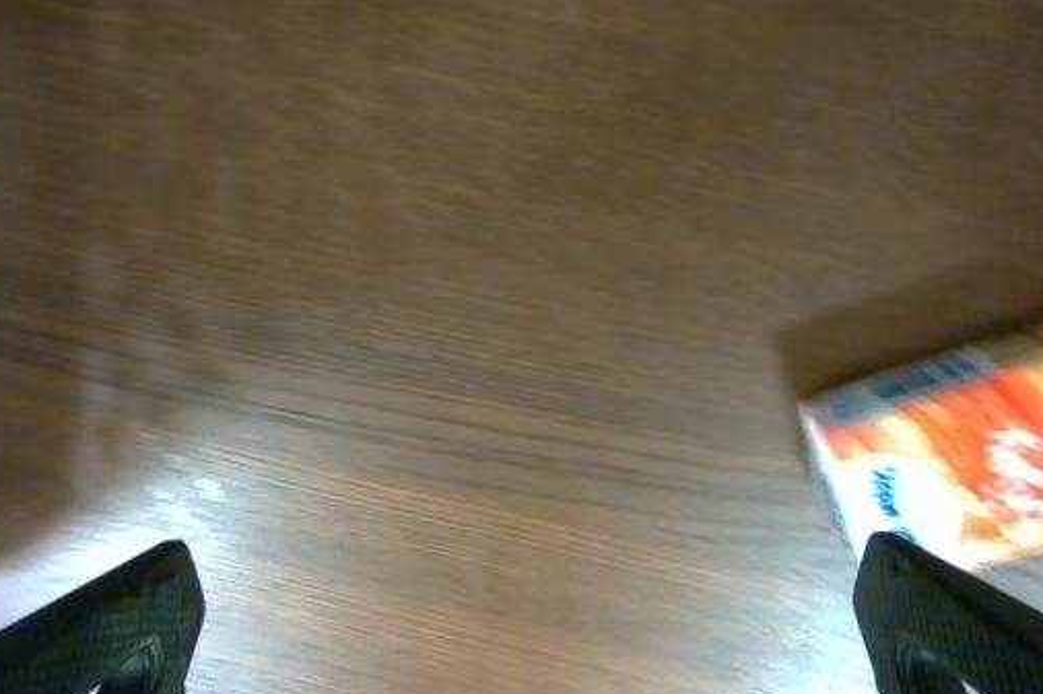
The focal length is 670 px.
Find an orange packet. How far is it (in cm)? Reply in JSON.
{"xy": [978, 447], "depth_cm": 17.4}
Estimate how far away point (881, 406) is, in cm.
18.3
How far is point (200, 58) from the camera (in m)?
0.194
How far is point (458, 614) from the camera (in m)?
0.240
